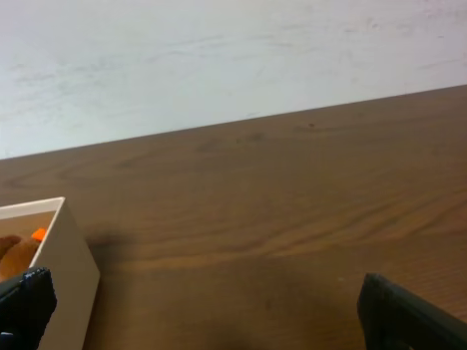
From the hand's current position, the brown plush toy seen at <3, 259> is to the left.
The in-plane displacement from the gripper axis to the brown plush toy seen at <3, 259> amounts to 150 millimeters left and 85 millimeters down.
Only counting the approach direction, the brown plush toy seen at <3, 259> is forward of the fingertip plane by 122 millimeters.
